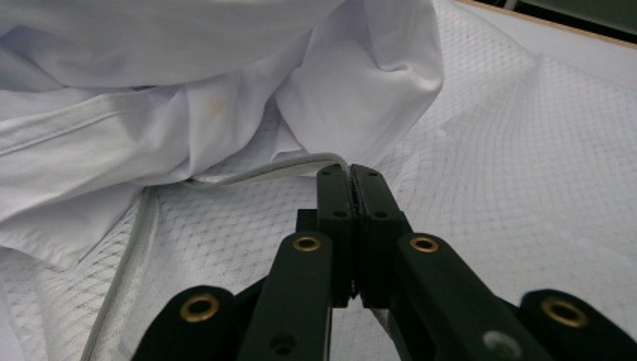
Is the surface at [570, 209] less than 40 cm from the camera?
Yes

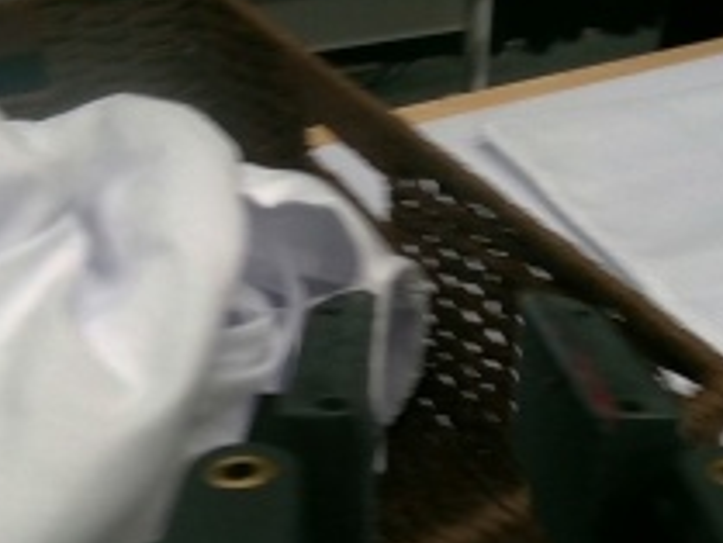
Is the basket at [212, 15] less than 93 cm from the camera?
Yes

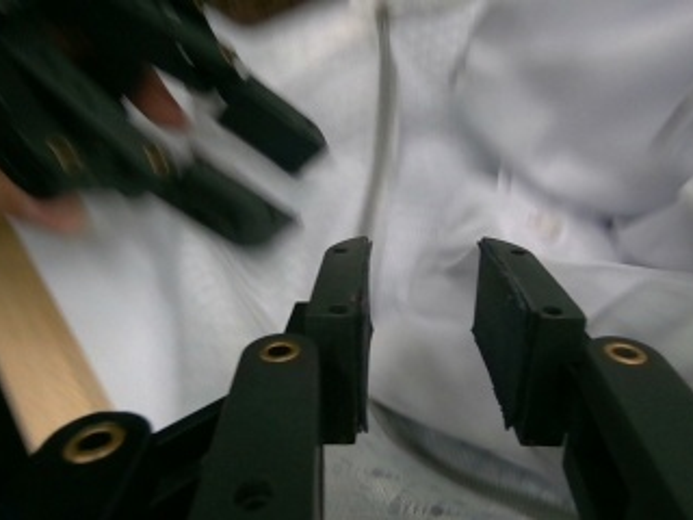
Is the surface at [167, 243] less than 8 cm from the camera?
No

